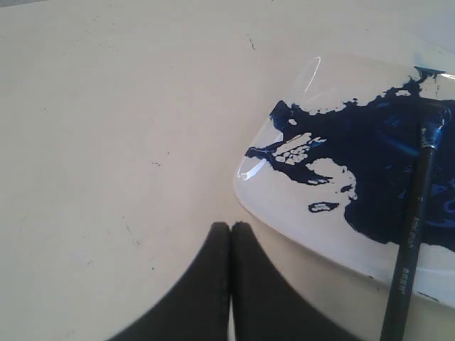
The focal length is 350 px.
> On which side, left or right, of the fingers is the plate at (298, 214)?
Right
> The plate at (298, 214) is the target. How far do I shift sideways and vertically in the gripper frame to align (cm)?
5.4 centimetres right, 6.5 centimetres down
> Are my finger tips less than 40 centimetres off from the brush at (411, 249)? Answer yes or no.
Yes
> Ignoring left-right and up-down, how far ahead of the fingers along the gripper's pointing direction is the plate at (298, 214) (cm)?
13.5 centimetres
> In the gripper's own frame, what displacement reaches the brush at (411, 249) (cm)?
12.2 centimetres right, 7.0 centimetres down, 9.8 centimetres forward
